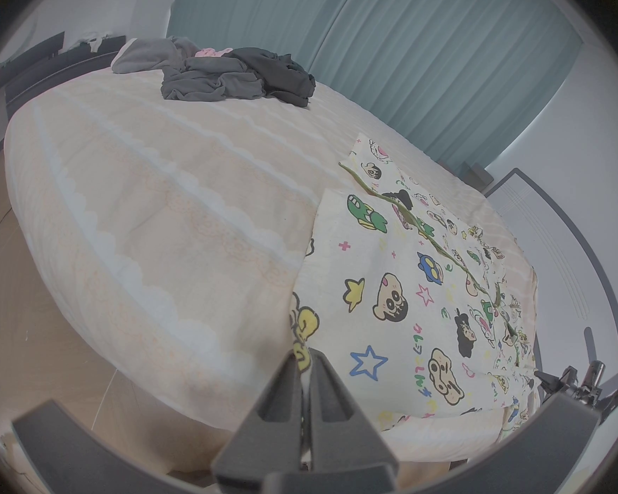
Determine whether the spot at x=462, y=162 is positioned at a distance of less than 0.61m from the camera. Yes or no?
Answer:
No
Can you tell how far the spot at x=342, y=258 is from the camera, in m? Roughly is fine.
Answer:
0.13m
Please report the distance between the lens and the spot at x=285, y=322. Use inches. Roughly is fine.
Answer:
4in
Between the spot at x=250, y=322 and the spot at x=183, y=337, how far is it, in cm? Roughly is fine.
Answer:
4cm
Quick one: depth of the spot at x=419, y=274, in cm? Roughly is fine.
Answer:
17cm
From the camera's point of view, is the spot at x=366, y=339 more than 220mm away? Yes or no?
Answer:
No
